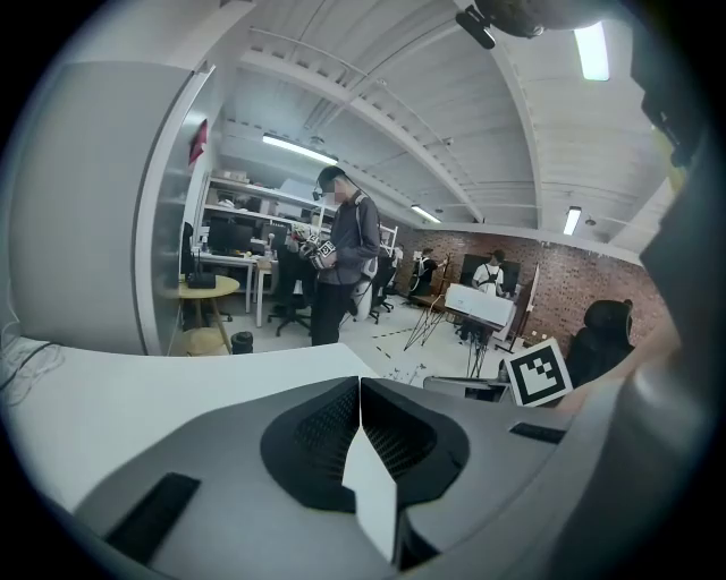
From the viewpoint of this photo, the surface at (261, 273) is 1.75 m away.
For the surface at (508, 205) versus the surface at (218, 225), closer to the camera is the surface at (218, 225).
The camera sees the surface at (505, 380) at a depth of 0.16 m.
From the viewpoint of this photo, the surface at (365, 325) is 2.79 m away.
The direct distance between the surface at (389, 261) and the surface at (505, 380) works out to 2.61 m.
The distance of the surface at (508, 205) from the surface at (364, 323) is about 3.65 m.
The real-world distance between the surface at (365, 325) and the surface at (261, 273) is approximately 1.75 m.
